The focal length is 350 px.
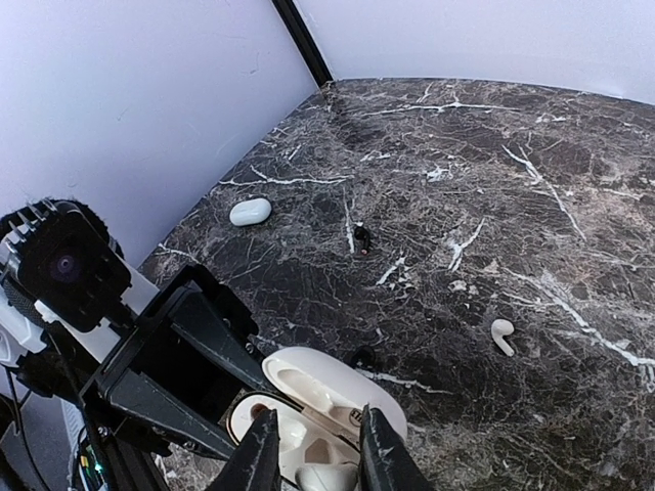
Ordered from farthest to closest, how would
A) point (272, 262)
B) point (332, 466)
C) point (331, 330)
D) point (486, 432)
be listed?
point (272, 262)
point (331, 330)
point (486, 432)
point (332, 466)

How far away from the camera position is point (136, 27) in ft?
1.594

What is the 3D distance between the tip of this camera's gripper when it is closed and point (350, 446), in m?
0.018

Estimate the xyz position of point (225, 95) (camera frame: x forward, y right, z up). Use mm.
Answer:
(650, -187, 305)

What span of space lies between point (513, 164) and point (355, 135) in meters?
0.255

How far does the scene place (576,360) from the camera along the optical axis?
206 mm

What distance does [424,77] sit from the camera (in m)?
0.599

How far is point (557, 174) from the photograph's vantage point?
12.49 inches

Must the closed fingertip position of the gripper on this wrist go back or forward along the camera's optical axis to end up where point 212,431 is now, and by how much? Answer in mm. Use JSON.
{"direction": "forward", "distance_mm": 21}

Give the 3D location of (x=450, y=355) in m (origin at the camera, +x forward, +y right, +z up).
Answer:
(0.260, 0.107, -0.088)

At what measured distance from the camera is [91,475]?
1.041 feet

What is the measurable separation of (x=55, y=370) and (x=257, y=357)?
0.364m

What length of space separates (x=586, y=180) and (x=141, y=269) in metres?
0.665

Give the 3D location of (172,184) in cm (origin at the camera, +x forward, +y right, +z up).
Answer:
(62.8, -27.9, 11.8)

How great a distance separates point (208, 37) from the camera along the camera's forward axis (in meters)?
0.583

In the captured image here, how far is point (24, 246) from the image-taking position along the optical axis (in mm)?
90

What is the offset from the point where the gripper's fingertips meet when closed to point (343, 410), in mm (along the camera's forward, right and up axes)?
(7, 8, 1)

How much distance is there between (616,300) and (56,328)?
1.430ft

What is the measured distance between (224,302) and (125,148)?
0.510m

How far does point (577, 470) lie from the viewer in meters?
0.158

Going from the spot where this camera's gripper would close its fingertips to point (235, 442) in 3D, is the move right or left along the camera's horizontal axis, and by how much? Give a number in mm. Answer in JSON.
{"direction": "left", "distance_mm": 29}

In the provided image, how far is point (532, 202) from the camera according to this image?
0.313m

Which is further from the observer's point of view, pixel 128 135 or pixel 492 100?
pixel 128 135

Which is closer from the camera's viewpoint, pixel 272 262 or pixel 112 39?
pixel 272 262

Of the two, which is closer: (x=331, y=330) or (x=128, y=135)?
(x=331, y=330)

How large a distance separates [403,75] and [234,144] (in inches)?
14.70

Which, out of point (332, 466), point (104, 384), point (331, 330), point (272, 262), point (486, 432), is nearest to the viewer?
point (332, 466)
